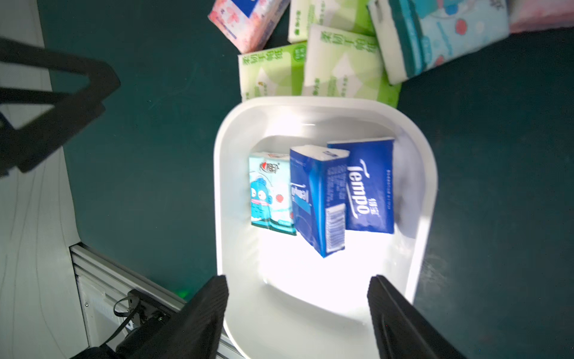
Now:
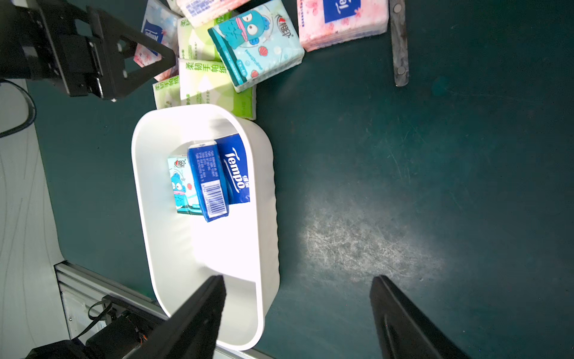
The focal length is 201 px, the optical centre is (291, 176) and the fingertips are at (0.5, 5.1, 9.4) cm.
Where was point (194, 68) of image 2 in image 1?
[332, 40]
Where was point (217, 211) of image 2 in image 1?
[336, 244]
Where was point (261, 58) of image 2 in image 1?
[455, 37]
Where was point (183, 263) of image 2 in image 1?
[250, 280]
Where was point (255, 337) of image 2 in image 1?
out of view
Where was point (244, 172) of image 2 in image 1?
[373, 195]
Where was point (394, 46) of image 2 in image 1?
out of view
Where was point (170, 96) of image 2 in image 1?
[265, 75]
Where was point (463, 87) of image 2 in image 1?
out of view
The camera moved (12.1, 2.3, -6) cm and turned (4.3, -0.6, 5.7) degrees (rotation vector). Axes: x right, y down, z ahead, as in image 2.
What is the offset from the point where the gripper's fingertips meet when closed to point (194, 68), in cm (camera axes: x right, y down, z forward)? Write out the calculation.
In image 1: (332, 40)
Lens distortion: small
Corrected for the turn = (332, 40) rotated by (-4.3, 0.6, -5.7) degrees = (320, 57)
Parallax in x = 320 − 194 = 126 px
Pixels from centre = 320 − 291 = 29 px
Depth = (focal length × move right − pixels from centre × move ahead) ÷ parallax = (201 × 12.1 − 29 × (-6)) ÷ 126 = (2432.1 − (-174)) ÷ 126 = 2606.1 ÷ 126 = 20.7 cm
Right of the camera ≈ -9.9 cm
Down from the camera ≈ -10.3 cm
From the fingertips = (right, down, depth) − fingertips = (-9.9, -10.3, 20.7) − (0.5, 5.1, 9.4) = (-10.4, -15.4, 11.3) cm
If I closed now, would that point be between the fingertips? no
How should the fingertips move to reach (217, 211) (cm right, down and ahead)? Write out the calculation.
In image 1: (336, 244)
Lens distortion: small
Corrected for the turn = (336, 244) rotated by (-4.3, 0.6, -5.7) degrees = (347, 256)
Parallax in x = 347 − 217 = 130 px
Pixels from centre = 347 − 291 = 56 px
Depth = (focal length × move right − pixels from centre × move ahead) ÷ parallax = (201 × 12.1 − 56 × (-6)) ÷ 130 = (2432.1 − (-336)) ÷ 130 = 2768.1 ÷ 130 = 21.3 cm
Right of the camera ≈ -7.8 cm
Down from the camera ≈ 3.5 cm
From the fingertips = (right, down, depth) − fingertips = (-7.8, 3.5, 21.3) − (0.5, 5.1, 9.4) = (-8.3, -1.6, 11.9) cm
If I closed now, would that point be between the fingertips? no
